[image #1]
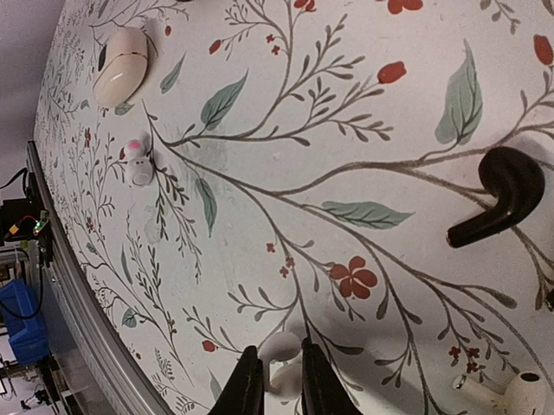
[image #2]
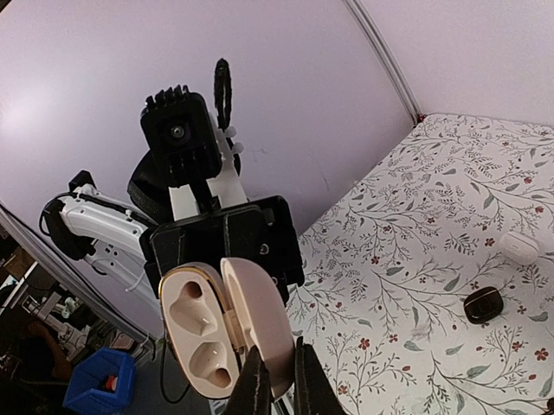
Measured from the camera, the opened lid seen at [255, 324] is 8.4 cm away.
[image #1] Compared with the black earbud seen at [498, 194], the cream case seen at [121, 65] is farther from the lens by 8.1 cm.
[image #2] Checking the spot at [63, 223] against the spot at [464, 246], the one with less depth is the spot at [63, 223].
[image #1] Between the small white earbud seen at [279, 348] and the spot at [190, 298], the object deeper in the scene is the spot at [190, 298].
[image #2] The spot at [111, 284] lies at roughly 66.1 cm from the camera.
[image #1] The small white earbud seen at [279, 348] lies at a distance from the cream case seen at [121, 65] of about 16.4 cm.
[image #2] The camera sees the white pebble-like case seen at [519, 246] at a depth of 31.1 cm.
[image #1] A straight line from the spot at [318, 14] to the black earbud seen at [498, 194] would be 8.4 cm long.
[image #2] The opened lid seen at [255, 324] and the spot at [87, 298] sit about 76.5 cm from each other.
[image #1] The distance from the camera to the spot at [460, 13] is 6.4 cm.
